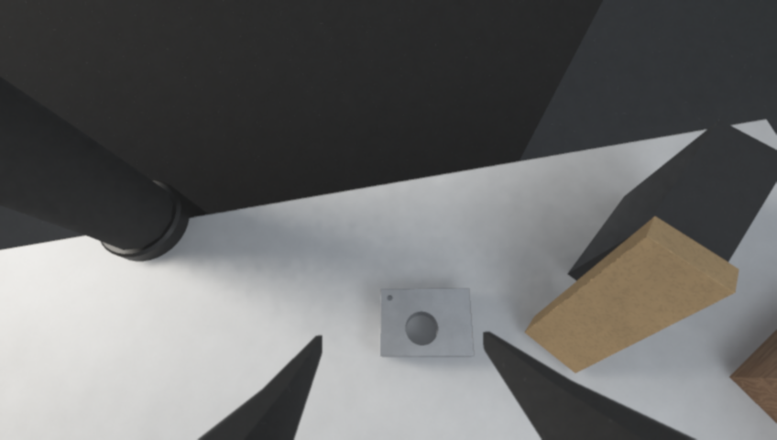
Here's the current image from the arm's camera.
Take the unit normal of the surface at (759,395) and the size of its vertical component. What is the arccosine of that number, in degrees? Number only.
90
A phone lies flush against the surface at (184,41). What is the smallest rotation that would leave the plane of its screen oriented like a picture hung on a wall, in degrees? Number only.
0
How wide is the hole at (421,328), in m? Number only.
0.029
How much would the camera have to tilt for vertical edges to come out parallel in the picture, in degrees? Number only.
68
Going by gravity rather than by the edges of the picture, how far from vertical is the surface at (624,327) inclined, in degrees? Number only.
22
